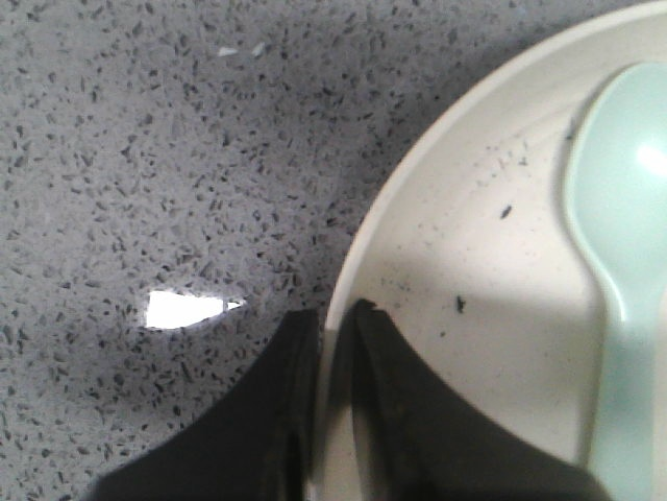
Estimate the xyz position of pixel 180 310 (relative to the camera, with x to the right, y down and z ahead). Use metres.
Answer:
(-0.041, 0.022, 0.137)

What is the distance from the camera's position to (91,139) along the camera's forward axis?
136 millimetres

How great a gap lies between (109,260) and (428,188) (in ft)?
0.283

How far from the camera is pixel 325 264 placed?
0.137 m

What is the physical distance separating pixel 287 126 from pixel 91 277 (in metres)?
0.066

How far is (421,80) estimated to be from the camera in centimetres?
13.6

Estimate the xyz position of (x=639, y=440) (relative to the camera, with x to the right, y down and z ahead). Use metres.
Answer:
(0.081, 0.057, 0.136)

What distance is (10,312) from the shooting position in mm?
137

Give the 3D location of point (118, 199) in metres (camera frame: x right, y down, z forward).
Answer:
(-0.057, -0.007, 0.136)

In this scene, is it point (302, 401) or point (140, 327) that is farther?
point (140, 327)

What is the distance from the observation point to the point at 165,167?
13.6 cm

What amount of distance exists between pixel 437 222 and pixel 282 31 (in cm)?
6.5

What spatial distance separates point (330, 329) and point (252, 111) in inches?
2.39

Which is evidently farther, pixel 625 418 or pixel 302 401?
pixel 625 418

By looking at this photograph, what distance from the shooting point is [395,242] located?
13.5cm

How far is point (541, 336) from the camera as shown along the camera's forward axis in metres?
0.139

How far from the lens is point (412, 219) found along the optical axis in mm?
134

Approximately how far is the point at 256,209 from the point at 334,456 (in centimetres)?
6.4

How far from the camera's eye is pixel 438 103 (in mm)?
137

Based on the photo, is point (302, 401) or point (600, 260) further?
point (600, 260)
